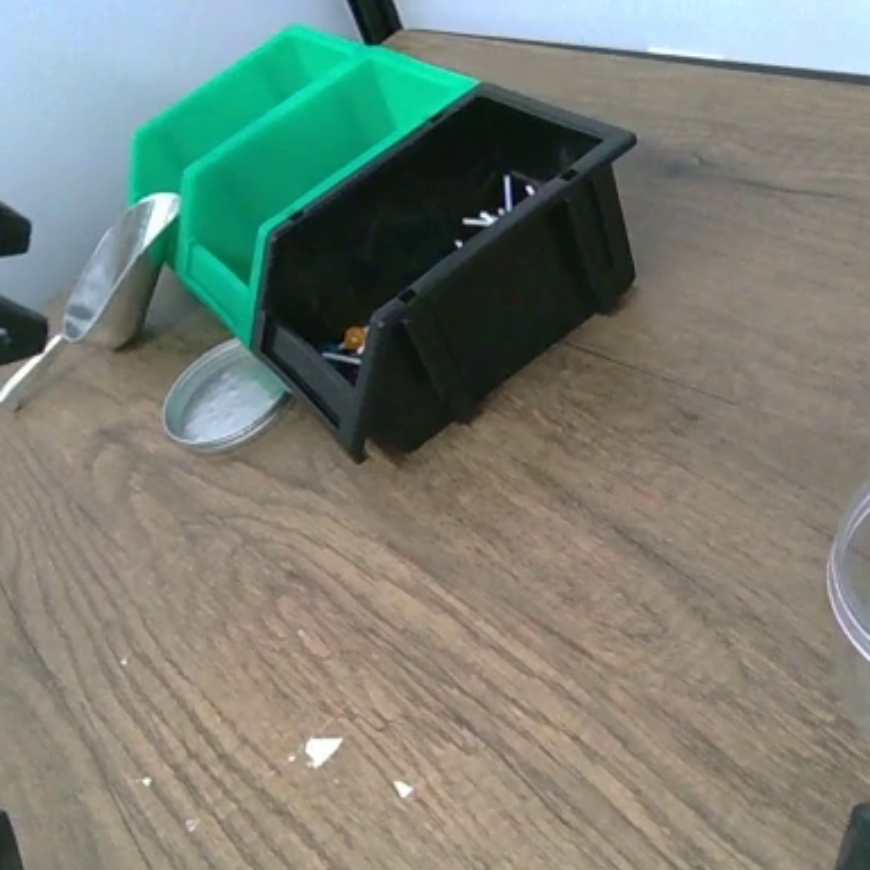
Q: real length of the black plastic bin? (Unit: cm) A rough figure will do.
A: around 19 cm
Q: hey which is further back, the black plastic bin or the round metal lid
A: The round metal lid is the farther one.
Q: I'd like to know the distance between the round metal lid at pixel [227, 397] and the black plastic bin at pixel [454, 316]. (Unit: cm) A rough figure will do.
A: That's roughly 18 cm.
